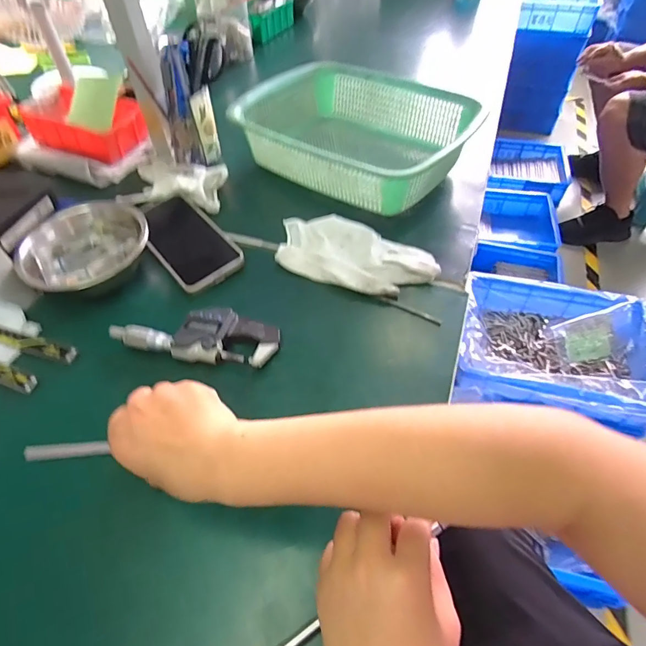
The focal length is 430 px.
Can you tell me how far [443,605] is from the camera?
0.850 ft

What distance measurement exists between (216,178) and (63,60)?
42.2 centimetres

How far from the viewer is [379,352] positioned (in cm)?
39.9

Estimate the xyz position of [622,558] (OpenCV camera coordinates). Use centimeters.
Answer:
(12.6, 9.9, 18.2)

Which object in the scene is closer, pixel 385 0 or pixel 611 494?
pixel 611 494

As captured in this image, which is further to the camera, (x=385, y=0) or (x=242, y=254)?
(x=385, y=0)

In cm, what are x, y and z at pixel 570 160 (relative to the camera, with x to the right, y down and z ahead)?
(89.4, -58.6, 155.1)

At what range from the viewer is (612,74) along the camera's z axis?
1224 millimetres

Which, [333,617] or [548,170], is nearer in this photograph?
[333,617]

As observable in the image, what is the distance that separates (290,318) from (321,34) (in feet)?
4.494

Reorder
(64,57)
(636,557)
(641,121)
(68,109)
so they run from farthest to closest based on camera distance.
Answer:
(641,121) > (64,57) > (68,109) > (636,557)

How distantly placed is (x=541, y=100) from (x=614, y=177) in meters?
0.660

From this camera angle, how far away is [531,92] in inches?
68.54

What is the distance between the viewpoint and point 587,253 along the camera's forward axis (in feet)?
4.747

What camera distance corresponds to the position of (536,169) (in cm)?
160.8

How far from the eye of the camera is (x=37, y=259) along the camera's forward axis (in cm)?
43.8

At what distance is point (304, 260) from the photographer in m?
0.455

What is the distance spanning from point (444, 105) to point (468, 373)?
0.518 metres

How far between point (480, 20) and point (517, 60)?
0.850 metres

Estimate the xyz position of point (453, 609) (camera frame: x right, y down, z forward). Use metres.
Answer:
(0.078, 0.172, 0.260)

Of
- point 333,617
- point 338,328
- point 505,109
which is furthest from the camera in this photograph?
point 505,109

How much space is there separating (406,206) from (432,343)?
0.181m

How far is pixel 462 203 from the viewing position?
1.802ft
